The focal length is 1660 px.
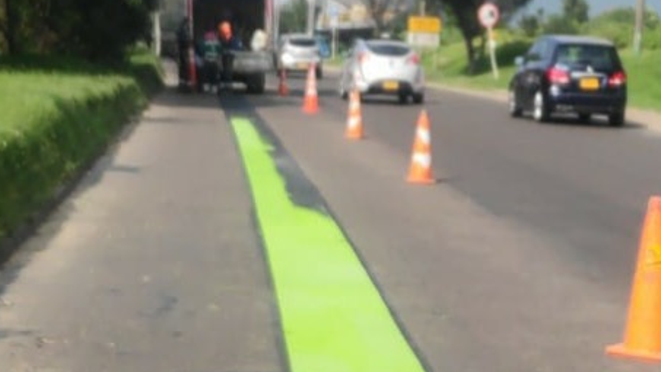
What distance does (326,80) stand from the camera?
5935 centimetres

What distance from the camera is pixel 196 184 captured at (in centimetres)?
1751

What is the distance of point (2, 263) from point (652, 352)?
5.06 m

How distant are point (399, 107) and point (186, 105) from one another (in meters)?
5.18

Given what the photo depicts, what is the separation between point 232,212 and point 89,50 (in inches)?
1055

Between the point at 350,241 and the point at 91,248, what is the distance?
1.99 meters

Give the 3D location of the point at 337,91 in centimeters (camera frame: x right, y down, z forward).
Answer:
(22, -264, 4689)

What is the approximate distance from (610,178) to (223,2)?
996 inches

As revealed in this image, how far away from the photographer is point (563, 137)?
27126mm

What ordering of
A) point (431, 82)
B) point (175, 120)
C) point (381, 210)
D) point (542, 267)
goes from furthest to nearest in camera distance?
point (431, 82) > point (175, 120) > point (381, 210) > point (542, 267)

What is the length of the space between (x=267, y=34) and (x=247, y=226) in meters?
29.0

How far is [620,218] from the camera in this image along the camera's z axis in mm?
14770

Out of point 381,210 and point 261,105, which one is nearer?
point 381,210

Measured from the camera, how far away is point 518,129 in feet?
96.5

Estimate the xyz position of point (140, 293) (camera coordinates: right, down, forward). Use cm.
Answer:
(-114, 66, 1024)

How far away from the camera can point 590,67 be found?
31.0 meters

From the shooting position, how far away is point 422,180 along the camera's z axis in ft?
58.6

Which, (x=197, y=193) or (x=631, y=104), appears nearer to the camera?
(x=197, y=193)

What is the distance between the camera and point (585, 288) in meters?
10.6

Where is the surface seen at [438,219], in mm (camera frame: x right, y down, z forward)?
(935, 289, 14438)

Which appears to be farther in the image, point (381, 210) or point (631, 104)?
point (631, 104)

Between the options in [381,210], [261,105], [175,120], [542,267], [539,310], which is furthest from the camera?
[261,105]

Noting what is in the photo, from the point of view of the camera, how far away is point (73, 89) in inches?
902
